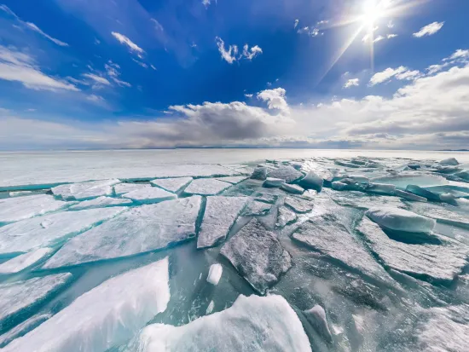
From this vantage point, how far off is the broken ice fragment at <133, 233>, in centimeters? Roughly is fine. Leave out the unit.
284
